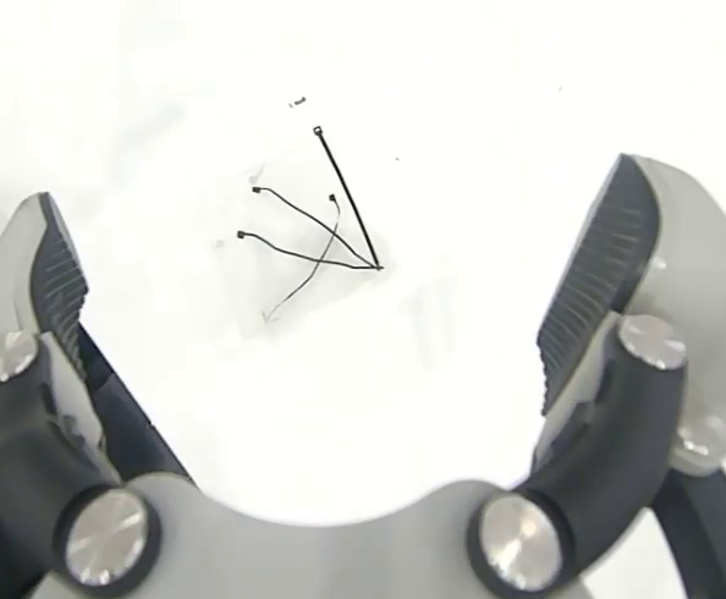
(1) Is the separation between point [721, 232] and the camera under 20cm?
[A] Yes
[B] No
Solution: [A]
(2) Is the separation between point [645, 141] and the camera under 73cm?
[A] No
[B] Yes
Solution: [B]
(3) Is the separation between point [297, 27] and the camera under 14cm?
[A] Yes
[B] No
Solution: [B]
